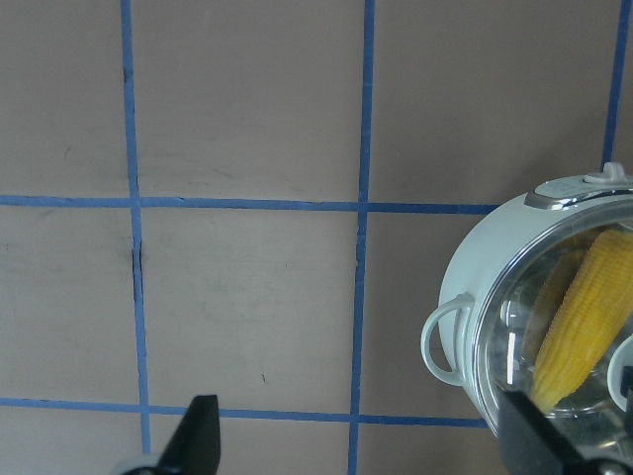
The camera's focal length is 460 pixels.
Distance from the claw tips to the corn at (596, 306) is estimated at 0.316 m.
To reach the lid at (555, 329), the hand has to go right.
In the pointing direction, the distance still to close between the jaws and the lid at (555, 329) is 0.247 m.
